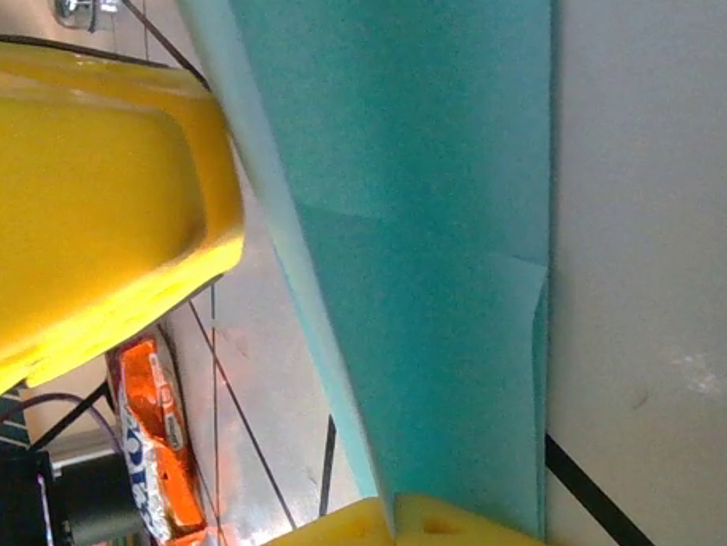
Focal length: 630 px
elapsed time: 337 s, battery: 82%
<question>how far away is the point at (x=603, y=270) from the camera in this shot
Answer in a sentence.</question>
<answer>The range from the camera to the point at (x=603, y=270) is 63 mm.</answer>
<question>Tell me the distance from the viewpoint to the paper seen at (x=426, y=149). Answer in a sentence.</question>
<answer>The picture puts the paper seen at (x=426, y=149) at a depth of 64 mm.</answer>
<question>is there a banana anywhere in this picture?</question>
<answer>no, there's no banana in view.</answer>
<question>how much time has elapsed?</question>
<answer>337 s</answer>
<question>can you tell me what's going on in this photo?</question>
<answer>a folded teal sheet sits by the yellow gripper tips over a pale surface, with a big yellow object and an orange packet off to the left.</answer>
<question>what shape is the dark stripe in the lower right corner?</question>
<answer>a straight diagonal band</answer>
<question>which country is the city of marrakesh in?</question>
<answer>morocco</answer>
